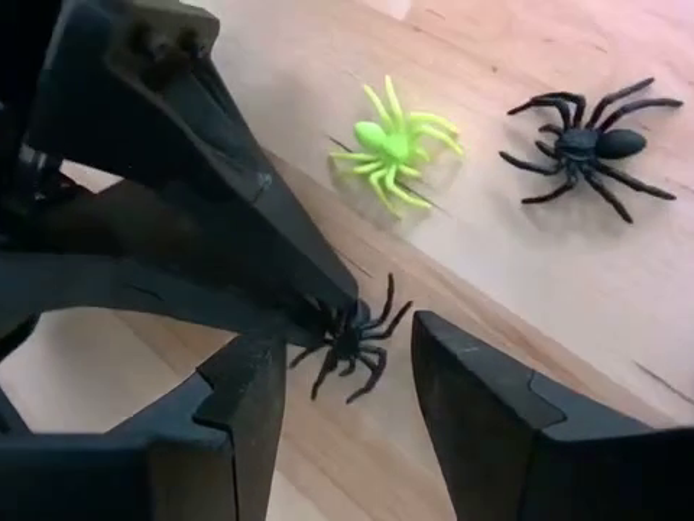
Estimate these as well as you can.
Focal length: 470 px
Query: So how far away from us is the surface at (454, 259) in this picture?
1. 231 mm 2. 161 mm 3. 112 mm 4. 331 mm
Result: 3. 112 mm
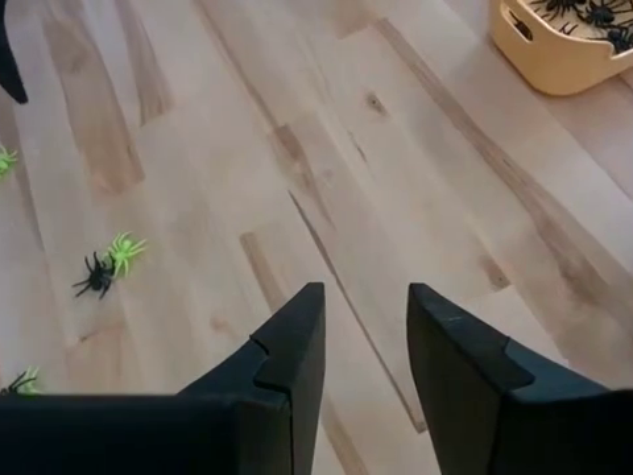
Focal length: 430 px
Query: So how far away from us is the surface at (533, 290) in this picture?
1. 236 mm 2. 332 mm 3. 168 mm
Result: 1. 236 mm
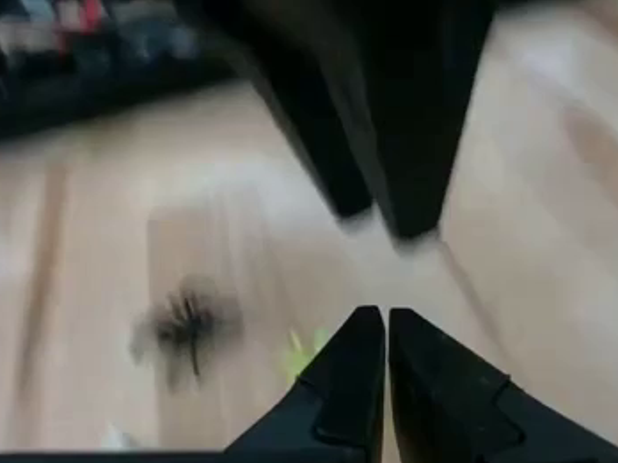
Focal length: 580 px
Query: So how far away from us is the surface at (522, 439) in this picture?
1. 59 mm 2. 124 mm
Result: 1. 59 mm
